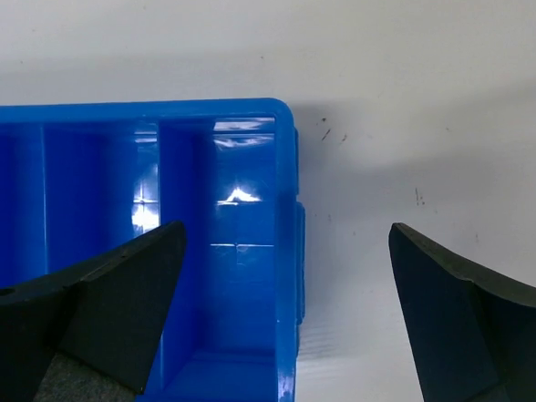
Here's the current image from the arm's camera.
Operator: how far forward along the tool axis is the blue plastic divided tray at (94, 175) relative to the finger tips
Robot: Roughly 10.7 cm.
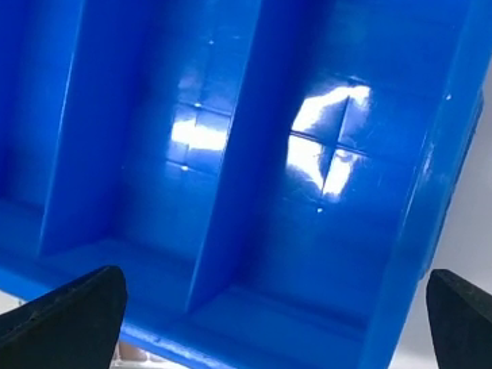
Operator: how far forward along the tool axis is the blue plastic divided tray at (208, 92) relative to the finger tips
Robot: Roughly 14.9 cm.
